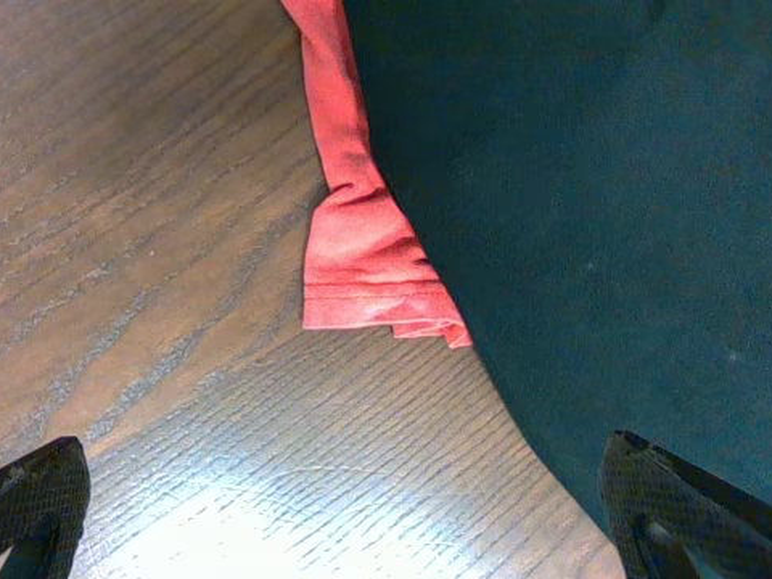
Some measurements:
What's the remaining forward stroke to the black garment at (x=618, y=137)? Along the gripper's pointing direction, the black garment at (x=618, y=137) lies ahead of the fingertips by 17.6 cm.
If I want the fingers aimed exactly at the black garment at (x=618, y=137), how do I shift them without going forward? The gripper is lined up with the black garment at (x=618, y=137) once it moves 12.8 cm to the right and 3.5 cm up.
